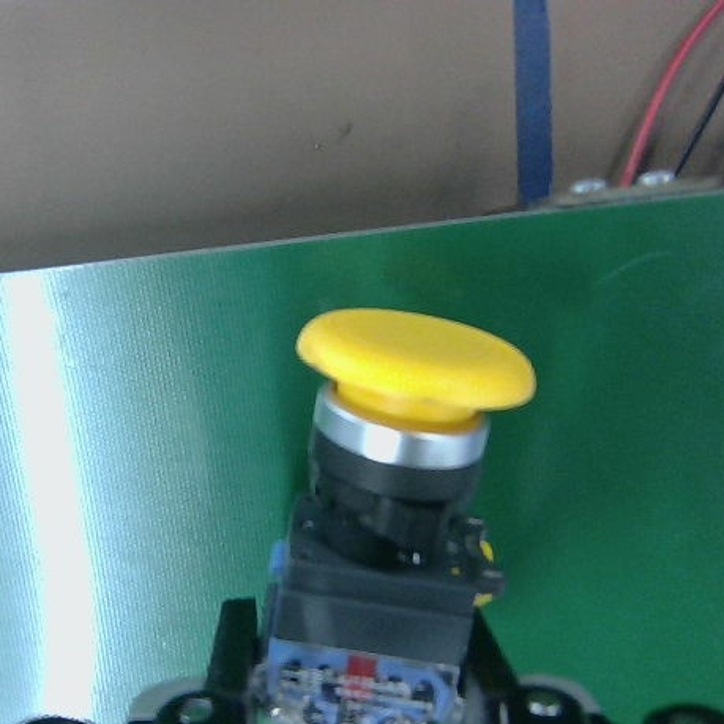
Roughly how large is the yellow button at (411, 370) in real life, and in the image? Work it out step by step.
Actual size ~ 4.3 cm
Edge pixels: (301, 357), (533, 386)
Size in pixels = sqrt((533 - 301)**2 + (386 - 357)**2) = 234 px
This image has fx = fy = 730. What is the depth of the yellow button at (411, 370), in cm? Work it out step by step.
Distance = focal length * actual size / size in pixels = 730 * 4.3 / 234 = 13.4 cm
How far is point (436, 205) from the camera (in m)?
0.225
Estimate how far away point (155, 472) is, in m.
0.172
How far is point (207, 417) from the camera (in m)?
0.168
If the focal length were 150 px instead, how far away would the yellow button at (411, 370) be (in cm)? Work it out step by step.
Distance = focal length * actual size / size in pixels = 150 * 4.3 / 234 = 2.8 cm
